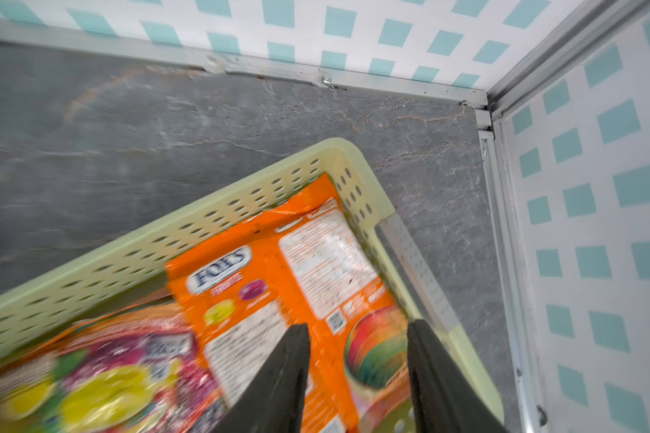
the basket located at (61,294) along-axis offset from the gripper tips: 4.1 cm
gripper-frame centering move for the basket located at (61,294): 16.7 cm left; 2.1 cm down
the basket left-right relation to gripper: left
